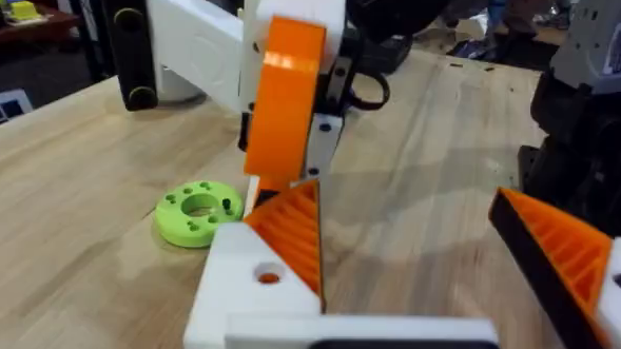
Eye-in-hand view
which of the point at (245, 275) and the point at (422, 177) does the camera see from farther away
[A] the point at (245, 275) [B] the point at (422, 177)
B
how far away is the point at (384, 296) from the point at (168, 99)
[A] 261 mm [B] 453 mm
B
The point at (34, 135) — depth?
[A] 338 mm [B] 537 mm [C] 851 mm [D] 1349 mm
B
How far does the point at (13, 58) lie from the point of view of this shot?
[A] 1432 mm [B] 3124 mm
B
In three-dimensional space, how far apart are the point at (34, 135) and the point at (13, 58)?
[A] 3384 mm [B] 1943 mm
A
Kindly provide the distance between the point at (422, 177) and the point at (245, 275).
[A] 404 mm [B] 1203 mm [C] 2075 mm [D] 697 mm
A
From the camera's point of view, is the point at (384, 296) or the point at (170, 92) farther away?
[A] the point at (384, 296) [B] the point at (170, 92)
B
